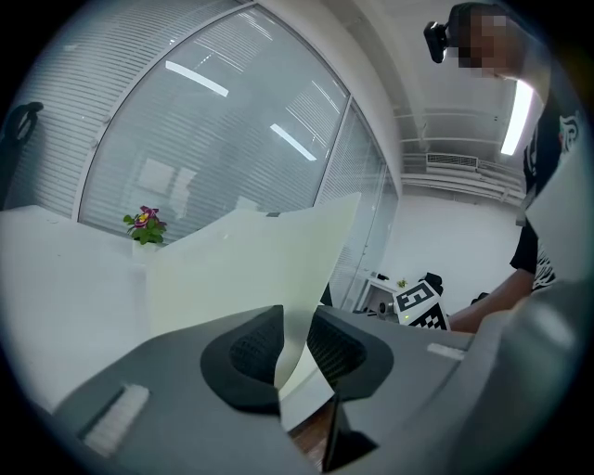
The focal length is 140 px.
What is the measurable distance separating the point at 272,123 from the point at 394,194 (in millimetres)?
2296

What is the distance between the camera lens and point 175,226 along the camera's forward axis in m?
0.440

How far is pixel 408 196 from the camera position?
211.0 centimetres

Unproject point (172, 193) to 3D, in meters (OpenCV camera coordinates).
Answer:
(-0.461, -0.159, 0.406)

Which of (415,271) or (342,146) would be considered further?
(415,271)

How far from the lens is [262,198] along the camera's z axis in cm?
65.8

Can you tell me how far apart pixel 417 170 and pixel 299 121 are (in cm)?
260.0

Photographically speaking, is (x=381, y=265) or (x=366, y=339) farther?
(x=381, y=265)

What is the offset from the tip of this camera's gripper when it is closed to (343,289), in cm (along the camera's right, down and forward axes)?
(52.2, 54.7, 134.7)

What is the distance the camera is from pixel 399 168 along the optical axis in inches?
74.69

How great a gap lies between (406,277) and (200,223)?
2.634 m

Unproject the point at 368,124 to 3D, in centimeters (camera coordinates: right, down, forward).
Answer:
(75.0, -117.0, 113.7)

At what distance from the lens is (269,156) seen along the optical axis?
24.59 inches

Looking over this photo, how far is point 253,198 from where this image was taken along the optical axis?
630 millimetres

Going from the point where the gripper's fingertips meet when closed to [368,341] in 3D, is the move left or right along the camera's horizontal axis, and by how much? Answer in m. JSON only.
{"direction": "right", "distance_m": 0.025}

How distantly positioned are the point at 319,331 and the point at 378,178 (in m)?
1.901

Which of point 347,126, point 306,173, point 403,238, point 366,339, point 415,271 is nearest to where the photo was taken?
point 366,339

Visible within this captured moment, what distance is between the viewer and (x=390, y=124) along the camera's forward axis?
146.8 centimetres

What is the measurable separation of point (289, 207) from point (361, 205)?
89.5 cm

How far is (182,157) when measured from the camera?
1.294ft

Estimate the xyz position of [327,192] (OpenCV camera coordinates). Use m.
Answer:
(0.217, -0.309, 0.948)

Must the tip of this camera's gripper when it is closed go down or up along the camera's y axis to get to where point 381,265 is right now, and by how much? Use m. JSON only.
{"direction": "down", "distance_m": 0.453}

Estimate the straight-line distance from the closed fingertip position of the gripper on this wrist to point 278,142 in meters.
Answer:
0.754

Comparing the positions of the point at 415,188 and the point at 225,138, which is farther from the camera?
the point at 415,188

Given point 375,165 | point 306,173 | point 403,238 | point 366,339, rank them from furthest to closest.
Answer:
point 403,238 > point 375,165 > point 306,173 > point 366,339

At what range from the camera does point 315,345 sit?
80 millimetres

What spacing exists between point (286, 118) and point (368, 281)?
7.015ft
